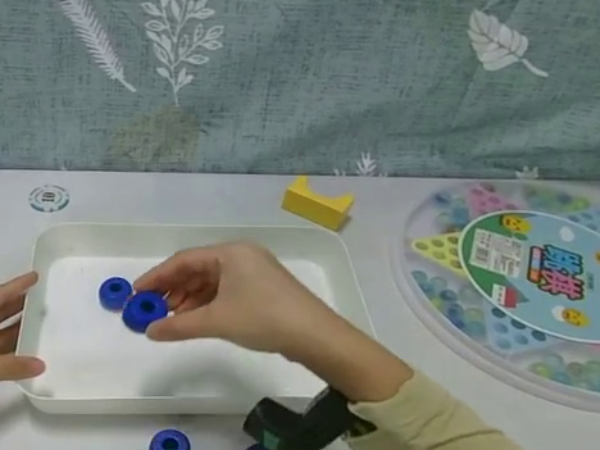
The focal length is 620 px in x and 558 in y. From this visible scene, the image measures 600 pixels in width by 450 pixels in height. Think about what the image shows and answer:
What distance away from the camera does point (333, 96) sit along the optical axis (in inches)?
25.31

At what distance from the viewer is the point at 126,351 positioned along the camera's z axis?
1.558ft

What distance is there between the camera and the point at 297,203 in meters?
0.631

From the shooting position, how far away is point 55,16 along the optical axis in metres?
0.524

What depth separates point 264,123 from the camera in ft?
2.113

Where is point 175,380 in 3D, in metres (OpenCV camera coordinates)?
(-0.094, 0.132, 0.462)

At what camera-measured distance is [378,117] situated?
67.3cm

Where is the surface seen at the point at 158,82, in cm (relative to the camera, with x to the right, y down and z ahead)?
(-13.5, -15.2, 58.8)

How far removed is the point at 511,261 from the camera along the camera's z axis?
24.55 inches

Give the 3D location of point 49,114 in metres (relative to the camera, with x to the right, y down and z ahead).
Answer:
(-0.247, -0.123, 0.585)

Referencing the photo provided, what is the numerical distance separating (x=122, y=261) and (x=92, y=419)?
6.64 inches

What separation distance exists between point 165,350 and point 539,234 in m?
0.388

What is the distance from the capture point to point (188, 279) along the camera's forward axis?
0.397 m

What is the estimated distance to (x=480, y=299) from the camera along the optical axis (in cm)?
58.6
